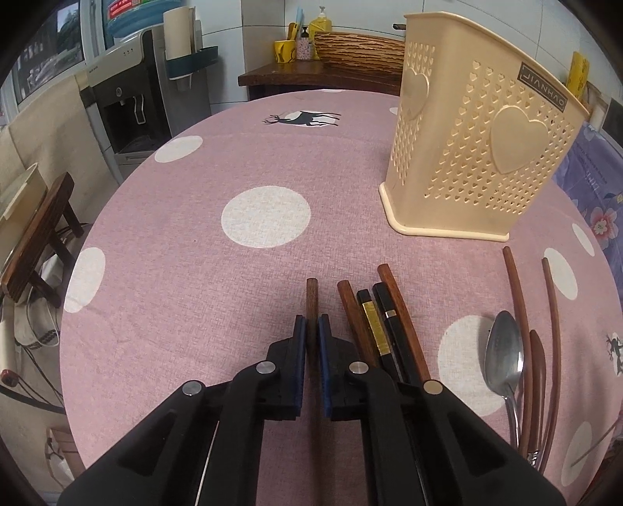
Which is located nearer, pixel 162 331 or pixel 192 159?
pixel 162 331

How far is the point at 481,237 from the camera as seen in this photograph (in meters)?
0.17

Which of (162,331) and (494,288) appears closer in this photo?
(162,331)

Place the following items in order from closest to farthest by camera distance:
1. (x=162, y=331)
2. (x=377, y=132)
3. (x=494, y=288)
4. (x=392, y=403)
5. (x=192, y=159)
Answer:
1. (x=392, y=403)
2. (x=162, y=331)
3. (x=494, y=288)
4. (x=192, y=159)
5. (x=377, y=132)

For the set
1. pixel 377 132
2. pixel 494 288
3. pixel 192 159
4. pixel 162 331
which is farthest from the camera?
pixel 377 132

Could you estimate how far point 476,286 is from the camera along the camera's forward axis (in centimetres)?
14.5

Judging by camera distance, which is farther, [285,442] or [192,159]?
[192,159]

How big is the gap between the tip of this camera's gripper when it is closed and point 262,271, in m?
0.05

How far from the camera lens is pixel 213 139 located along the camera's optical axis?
0.855ft

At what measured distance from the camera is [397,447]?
0.138ft

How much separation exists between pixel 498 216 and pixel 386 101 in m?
0.35

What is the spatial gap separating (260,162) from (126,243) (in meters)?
0.15

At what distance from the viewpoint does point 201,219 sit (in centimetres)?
17.6

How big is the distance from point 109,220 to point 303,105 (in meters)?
0.33

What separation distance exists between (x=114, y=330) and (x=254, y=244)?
122 mm

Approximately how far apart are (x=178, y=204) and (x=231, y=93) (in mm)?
742

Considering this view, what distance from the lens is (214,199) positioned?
18.9cm

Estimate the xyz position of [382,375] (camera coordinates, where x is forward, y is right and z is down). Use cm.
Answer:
(7.1, 2.4, 3.8)

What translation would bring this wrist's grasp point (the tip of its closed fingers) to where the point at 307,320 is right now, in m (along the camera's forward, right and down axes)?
(-0.003, -0.002, -0.002)

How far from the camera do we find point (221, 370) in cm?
11.2

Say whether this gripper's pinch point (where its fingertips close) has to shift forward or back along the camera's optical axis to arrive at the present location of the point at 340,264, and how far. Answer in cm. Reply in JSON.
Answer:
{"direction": "forward", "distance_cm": 2.3}

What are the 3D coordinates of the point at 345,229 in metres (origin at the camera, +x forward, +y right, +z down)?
(0.172, 0.024, -0.023)

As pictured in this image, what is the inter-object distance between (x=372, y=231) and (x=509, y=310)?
0.418 feet

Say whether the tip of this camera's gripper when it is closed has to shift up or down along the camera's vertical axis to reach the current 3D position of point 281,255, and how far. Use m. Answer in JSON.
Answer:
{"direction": "up", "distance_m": 0.039}

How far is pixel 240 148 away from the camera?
242mm

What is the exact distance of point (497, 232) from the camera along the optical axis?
0.546ft

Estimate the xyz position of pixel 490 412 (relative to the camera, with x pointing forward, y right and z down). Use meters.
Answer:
(0.093, 0.109, 0.093)
